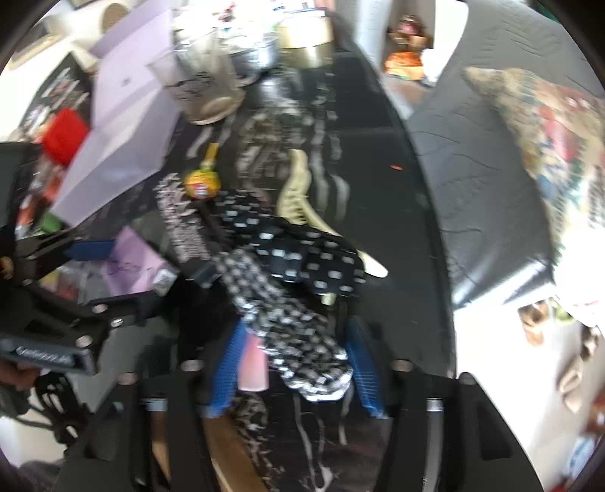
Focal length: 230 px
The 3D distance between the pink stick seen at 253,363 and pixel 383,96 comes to 27 cm.
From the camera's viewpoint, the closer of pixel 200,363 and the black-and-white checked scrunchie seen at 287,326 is pixel 200,363.
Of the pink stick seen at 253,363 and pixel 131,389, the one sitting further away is the pink stick seen at 253,363.
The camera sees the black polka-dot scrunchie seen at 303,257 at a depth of 10 cm.
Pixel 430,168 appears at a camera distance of 32 cm.
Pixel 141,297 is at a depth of 12 cm.
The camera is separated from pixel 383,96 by 19 cm.
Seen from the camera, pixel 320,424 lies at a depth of 11 cm.
